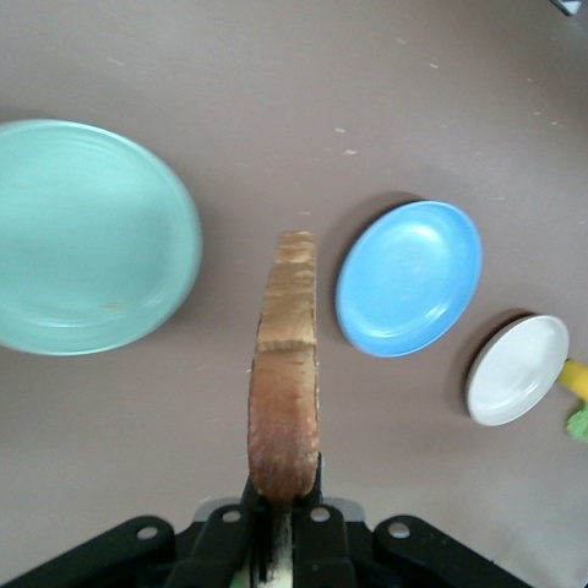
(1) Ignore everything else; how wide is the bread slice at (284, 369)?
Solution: I'd say 0.7 in.
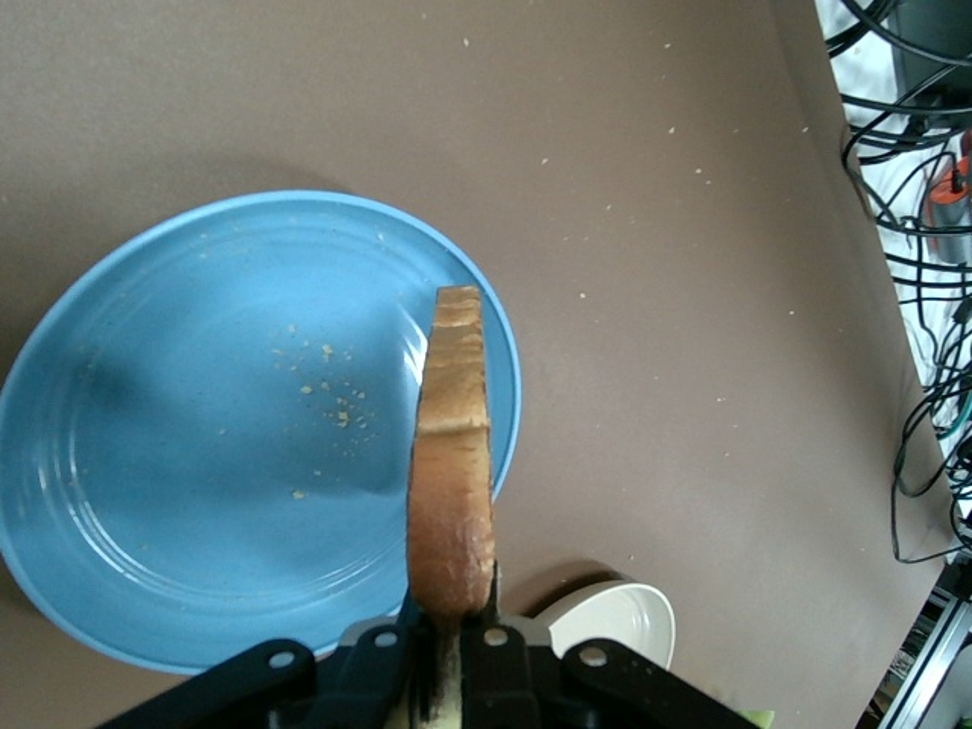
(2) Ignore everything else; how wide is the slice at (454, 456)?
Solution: I'd say 0.7 in.
